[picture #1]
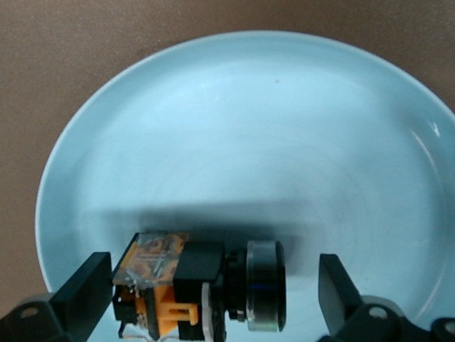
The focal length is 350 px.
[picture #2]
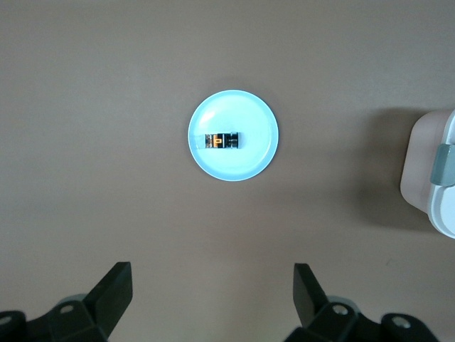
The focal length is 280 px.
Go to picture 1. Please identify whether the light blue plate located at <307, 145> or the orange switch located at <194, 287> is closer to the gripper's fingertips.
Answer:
the orange switch
